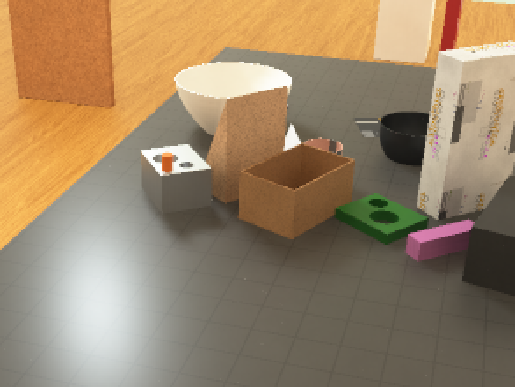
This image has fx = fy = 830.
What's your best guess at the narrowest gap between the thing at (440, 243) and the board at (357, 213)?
2.7 cm.
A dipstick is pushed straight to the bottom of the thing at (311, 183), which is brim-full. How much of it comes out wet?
6.2 cm.
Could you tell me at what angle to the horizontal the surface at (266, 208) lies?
90°.
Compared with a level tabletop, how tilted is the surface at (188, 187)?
90°.
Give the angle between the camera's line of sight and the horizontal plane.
25°.
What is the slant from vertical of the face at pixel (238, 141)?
0°.
